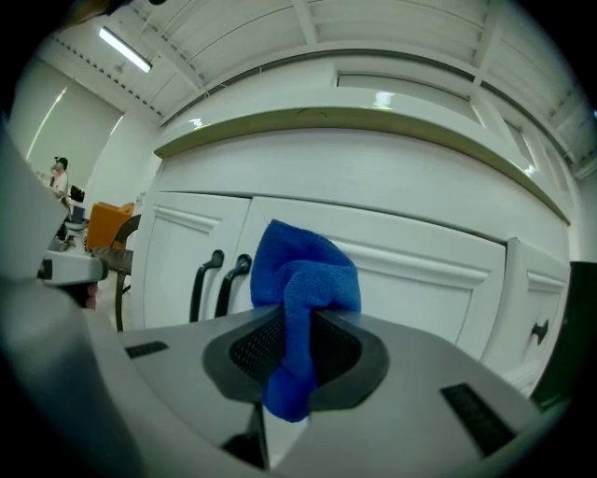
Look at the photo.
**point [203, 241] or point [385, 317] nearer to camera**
Point [385, 317].

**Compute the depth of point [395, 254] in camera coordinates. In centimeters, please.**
~10.1 cm.

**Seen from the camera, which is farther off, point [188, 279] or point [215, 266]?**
Point [188, 279].

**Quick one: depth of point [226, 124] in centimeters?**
~15.4 cm.

